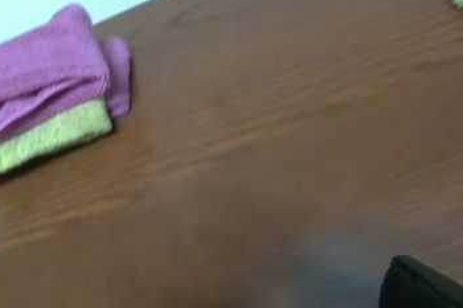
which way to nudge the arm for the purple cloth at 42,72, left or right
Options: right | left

left

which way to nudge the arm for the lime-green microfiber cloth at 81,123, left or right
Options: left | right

left

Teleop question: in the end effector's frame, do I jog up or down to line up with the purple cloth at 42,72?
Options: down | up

down

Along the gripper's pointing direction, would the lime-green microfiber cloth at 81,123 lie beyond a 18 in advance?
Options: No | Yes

No

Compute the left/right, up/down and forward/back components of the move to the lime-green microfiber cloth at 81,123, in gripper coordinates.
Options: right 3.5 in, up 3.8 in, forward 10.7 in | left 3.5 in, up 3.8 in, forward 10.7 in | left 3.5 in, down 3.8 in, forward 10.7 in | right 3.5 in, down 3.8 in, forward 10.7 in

left 3.5 in, down 3.8 in, forward 10.7 in

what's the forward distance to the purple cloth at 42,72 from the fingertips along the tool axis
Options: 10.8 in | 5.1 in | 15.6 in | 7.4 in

10.8 in

